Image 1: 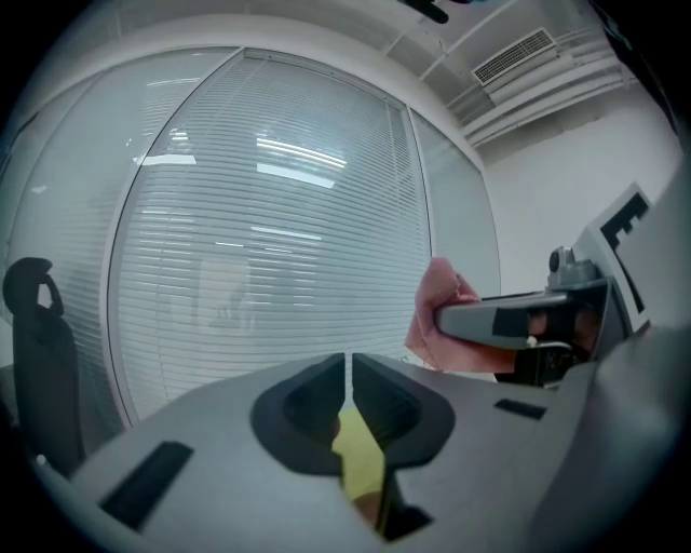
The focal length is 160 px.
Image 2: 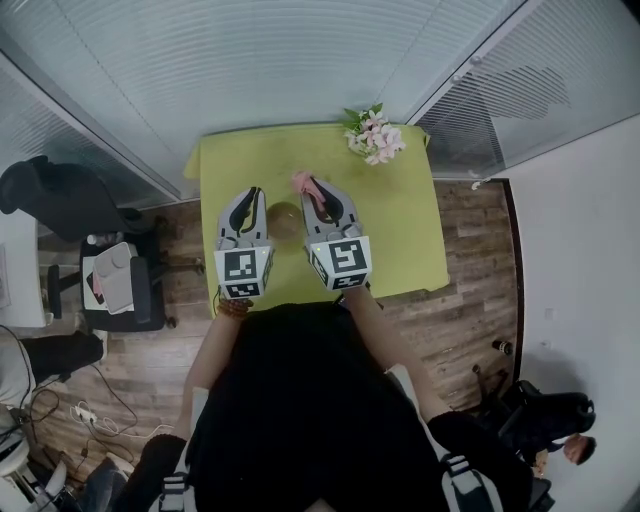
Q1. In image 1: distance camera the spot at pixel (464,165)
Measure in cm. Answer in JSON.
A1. {"estimate_cm": 99.0}

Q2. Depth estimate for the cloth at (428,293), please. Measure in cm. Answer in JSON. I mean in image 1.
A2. {"estimate_cm": 12.7}

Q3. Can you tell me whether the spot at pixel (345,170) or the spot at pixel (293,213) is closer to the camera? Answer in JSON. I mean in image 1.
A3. {"estimate": "spot at pixel (293,213)"}

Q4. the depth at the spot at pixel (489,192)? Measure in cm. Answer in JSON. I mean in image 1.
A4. {"estimate_cm": 116.2}

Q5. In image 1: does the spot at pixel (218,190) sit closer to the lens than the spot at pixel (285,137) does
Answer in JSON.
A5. {"estimate": true}

